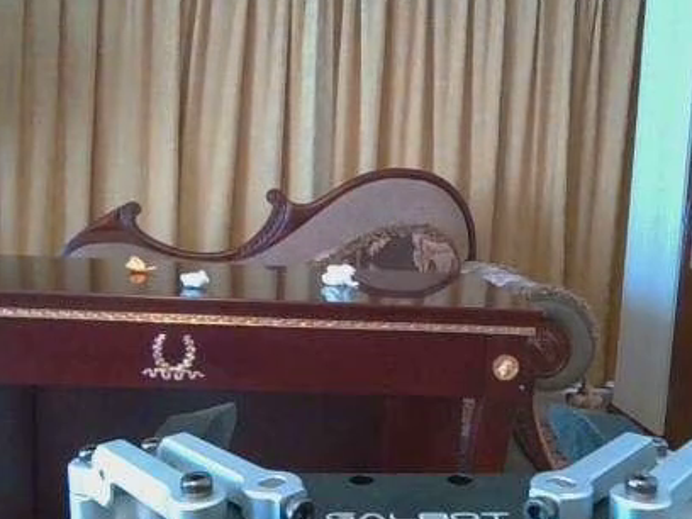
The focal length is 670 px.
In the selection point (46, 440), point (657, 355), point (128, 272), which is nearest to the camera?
point (128, 272)

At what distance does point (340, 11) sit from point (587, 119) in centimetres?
132.4

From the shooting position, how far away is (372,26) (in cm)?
312.4

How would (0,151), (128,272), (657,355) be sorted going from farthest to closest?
1. (0,151)
2. (657,355)
3. (128,272)

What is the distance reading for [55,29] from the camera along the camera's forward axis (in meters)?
3.038

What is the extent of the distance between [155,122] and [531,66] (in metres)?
1.818

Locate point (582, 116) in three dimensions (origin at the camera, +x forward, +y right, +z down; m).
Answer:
(3.260, 1.173, -0.711)

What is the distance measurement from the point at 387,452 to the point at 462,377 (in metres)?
0.532

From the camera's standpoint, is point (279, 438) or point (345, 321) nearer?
point (345, 321)

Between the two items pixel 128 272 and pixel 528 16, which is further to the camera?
pixel 528 16

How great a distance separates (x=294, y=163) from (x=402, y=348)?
2.170 metres

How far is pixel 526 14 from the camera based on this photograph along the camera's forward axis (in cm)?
318.4

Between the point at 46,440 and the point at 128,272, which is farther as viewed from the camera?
the point at 46,440

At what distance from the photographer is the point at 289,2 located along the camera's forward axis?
309.2 centimetres

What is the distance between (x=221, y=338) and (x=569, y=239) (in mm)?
2583

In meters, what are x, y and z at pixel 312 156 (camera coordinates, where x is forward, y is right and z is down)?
(3.114, -0.152, -0.480)

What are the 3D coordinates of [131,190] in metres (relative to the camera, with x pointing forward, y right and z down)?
(3.150, -1.007, -0.324)

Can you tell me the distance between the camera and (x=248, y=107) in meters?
3.166

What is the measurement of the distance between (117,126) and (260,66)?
2.352ft

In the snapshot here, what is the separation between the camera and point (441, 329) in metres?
1.080

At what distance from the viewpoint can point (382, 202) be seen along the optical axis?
2632 mm

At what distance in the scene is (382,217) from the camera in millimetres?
2603

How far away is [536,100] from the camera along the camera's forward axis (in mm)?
3244
